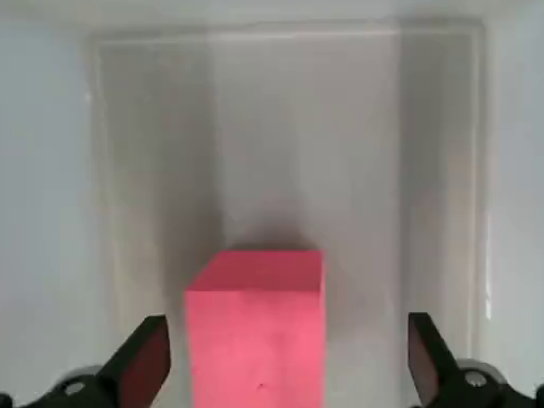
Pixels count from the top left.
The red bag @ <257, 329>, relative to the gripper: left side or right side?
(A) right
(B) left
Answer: B
